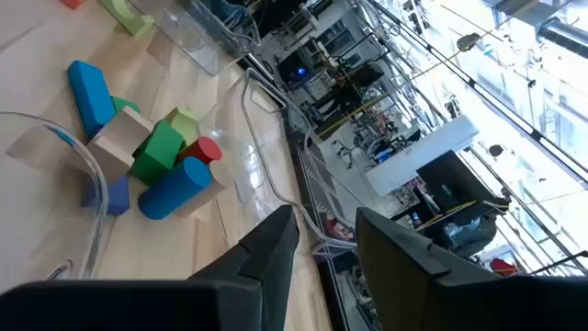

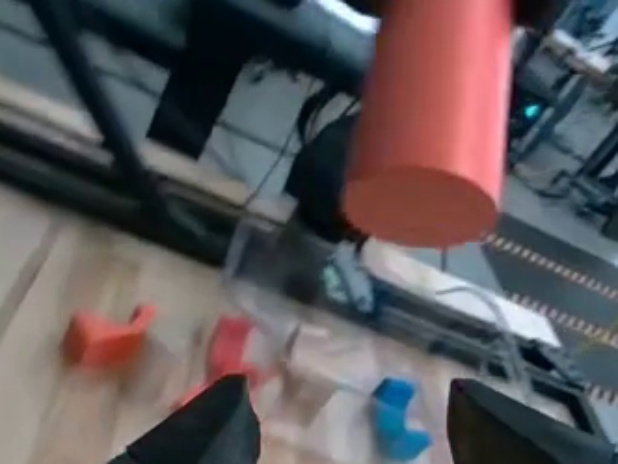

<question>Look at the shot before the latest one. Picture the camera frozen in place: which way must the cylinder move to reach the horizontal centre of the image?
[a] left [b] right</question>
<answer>b</answer>
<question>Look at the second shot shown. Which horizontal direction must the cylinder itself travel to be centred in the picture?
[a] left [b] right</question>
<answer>a</answer>
